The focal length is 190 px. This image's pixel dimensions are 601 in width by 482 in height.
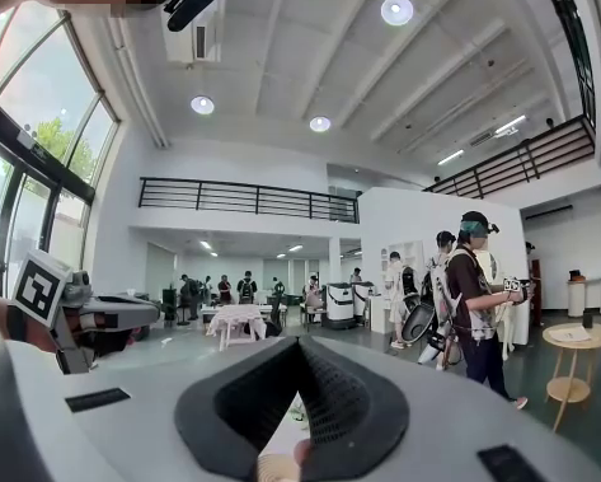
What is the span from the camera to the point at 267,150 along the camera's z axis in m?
5.23

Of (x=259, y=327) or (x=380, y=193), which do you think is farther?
(x=380, y=193)

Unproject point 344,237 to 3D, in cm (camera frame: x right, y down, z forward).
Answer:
(125.1, -10.6, 530.8)

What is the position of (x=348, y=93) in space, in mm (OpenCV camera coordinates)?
(1394, -4259, 4658)

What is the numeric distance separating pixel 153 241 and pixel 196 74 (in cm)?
485.0

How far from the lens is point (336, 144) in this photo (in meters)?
5.95

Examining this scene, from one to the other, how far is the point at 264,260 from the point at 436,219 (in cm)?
631.6

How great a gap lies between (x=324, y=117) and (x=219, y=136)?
2.96 m

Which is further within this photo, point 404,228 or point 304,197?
point 304,197

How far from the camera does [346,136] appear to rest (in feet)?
20.04

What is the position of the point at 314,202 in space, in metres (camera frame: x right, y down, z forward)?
(0.402, -1.097, 5.440)

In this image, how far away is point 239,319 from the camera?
84.08 inches

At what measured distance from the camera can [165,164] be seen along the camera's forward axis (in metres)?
4.30

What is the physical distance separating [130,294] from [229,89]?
5.28 metres

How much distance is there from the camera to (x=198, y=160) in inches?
181.07

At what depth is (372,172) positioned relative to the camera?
6.41 meters

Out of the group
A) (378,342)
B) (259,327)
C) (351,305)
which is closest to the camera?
(259,327)

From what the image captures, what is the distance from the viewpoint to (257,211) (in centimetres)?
481.7

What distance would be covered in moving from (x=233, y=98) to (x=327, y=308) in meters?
6.03

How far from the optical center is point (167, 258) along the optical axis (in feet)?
22.31

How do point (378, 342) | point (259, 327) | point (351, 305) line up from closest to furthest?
1. point (259, 327)
2. point (378, 342)
3. point (351, 305)

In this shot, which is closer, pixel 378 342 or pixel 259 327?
pixel 259 327

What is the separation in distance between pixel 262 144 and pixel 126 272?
4906mm
